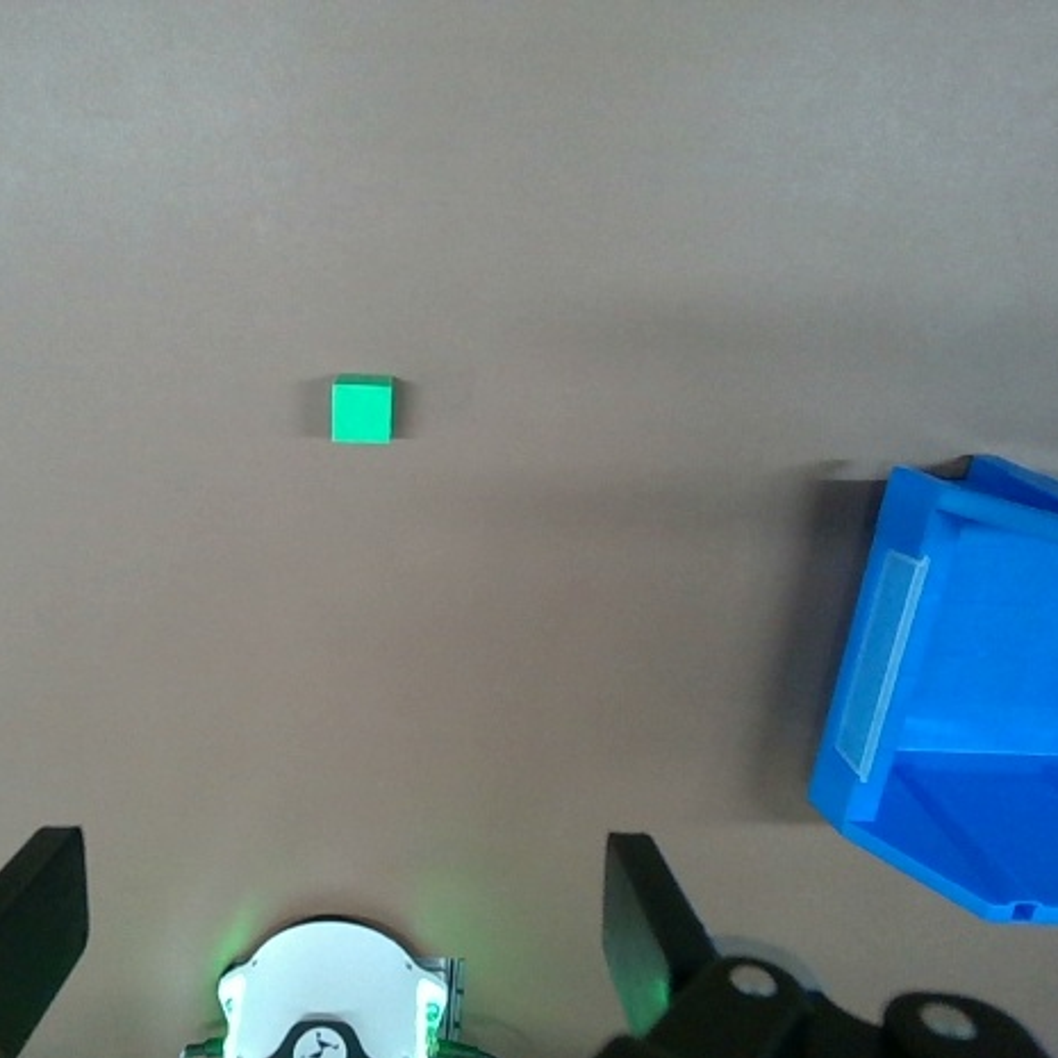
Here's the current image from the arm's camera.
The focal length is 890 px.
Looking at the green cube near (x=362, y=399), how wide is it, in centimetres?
roughly 3.5 cm

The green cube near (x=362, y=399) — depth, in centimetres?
roughly 51.3 cm

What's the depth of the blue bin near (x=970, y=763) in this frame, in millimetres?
roughly 616 mm

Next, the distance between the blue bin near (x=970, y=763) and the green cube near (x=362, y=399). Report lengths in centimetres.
roughly 49.6 cm

